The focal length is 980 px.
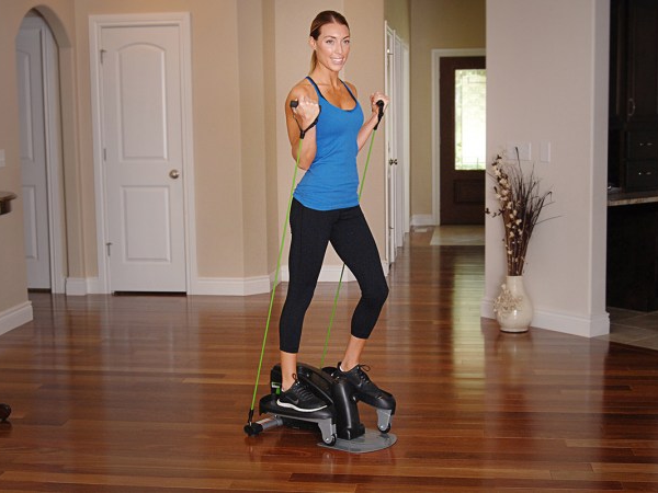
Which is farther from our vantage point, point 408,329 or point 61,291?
point 61,291

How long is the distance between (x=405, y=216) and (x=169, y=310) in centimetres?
444

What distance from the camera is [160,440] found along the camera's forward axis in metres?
3.95

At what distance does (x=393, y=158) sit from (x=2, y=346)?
4.41m

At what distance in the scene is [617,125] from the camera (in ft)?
20.9

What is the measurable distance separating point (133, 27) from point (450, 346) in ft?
11.7

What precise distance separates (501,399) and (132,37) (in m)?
4.33

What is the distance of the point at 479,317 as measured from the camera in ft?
20.8

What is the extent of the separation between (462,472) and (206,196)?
14.1 ft

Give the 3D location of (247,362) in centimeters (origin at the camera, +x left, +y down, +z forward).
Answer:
(44, 62, 524)

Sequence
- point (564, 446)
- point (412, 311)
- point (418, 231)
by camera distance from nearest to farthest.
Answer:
1. point (564, 446)
2. point (412, 311)
3. point (418, 231)

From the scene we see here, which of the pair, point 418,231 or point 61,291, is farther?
point 418,231

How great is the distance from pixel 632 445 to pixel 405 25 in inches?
292

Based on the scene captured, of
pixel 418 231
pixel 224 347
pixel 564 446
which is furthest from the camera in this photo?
pixel 418 231

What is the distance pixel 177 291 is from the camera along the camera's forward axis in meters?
7.53

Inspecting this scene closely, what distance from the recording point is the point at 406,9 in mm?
10709

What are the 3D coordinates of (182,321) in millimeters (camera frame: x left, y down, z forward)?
(962, 494, 6426)

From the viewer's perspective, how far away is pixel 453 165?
12.0 metres

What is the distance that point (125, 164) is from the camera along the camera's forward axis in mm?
7499

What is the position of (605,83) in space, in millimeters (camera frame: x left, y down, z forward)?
(-1592, -936, 5595)

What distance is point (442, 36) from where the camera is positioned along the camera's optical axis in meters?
11.7

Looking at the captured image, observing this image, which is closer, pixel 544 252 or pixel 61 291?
pixel 544 252

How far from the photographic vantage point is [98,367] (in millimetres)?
5202
